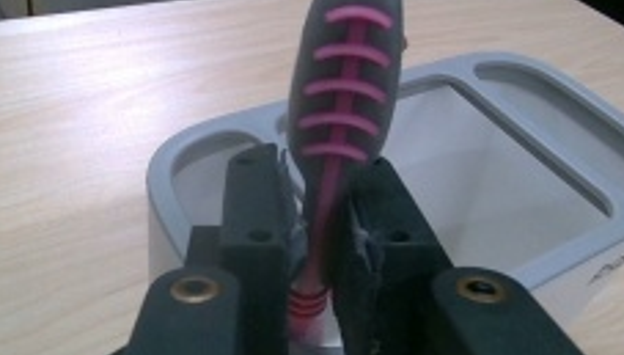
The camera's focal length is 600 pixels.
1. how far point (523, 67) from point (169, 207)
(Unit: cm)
Roughly 13.8 centimetres.
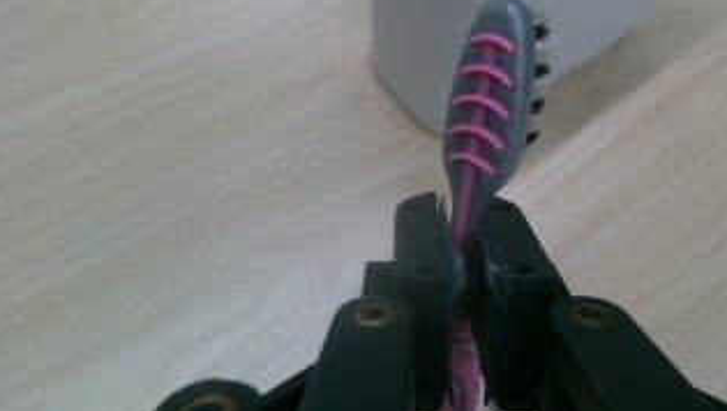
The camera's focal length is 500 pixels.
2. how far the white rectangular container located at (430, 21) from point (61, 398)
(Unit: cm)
Roughly 19.3 centimetres.
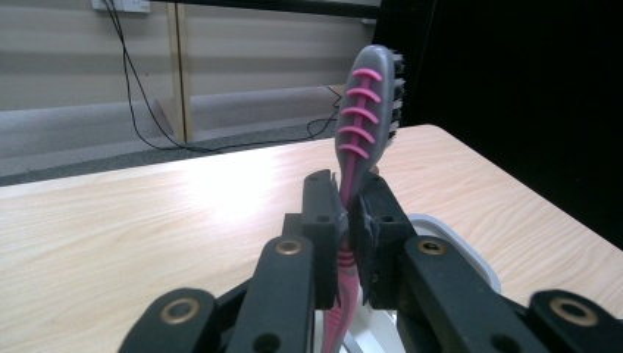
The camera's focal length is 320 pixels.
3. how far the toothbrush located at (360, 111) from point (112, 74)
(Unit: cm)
Roughly 141.6 centimetres.
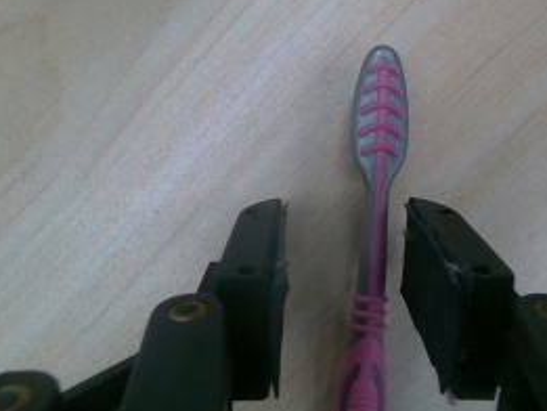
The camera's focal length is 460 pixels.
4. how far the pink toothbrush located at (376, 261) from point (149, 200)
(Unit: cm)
Roughly 6.1 centimetres.
